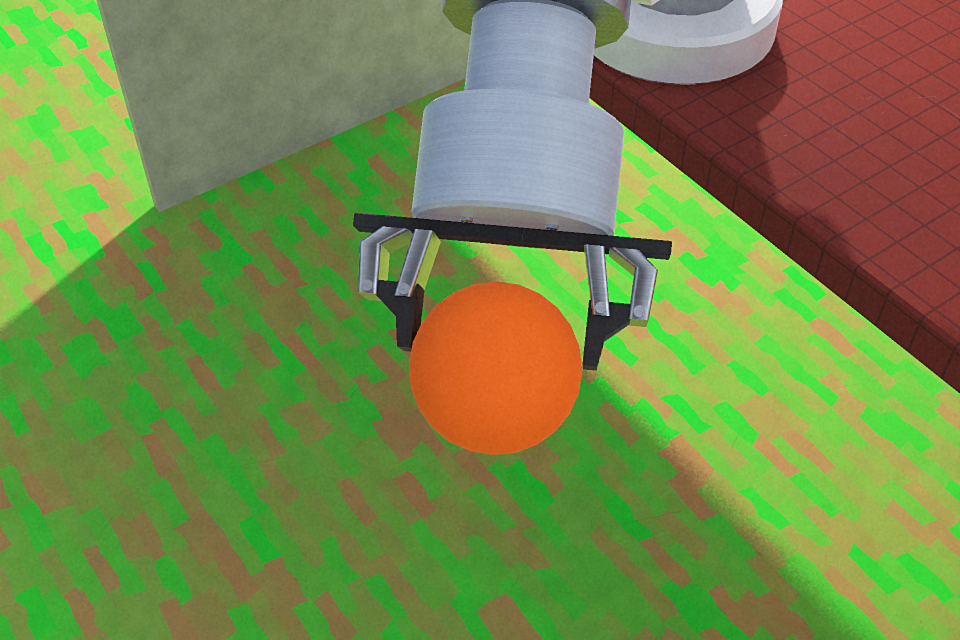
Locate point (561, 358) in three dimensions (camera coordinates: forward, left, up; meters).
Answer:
(0.450, -0.031, -0.015)

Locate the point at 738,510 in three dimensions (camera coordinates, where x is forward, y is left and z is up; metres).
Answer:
(1.618, -0.353, -0.260)

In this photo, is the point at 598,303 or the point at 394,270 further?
the point at 394,270

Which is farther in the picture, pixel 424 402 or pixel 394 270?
pixel 394 270

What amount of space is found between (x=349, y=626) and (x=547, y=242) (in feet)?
3.698

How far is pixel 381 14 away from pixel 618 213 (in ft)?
1.746

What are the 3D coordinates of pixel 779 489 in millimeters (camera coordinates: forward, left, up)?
(1641, -415, -235)

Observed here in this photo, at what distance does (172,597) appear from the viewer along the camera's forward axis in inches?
60.33

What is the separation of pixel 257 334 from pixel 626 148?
29.52 inches

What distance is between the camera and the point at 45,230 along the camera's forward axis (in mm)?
1987

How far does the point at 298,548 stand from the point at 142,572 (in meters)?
0.205

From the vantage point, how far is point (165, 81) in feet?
6.098

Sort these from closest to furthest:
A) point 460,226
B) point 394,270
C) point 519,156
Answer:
point 519,156
point 460,226
point 394,270

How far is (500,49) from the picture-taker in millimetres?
470

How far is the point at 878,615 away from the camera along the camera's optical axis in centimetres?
151.3

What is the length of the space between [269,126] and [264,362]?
1.546 feet

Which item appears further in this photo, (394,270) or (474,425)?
(394,270)

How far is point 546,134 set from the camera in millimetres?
448

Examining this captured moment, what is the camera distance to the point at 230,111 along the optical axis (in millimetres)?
1973

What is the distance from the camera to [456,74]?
88.21 inches

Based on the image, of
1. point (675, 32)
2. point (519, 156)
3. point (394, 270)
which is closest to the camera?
point (519, 156)

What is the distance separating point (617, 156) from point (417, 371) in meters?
0.117

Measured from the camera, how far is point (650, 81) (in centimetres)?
74.8
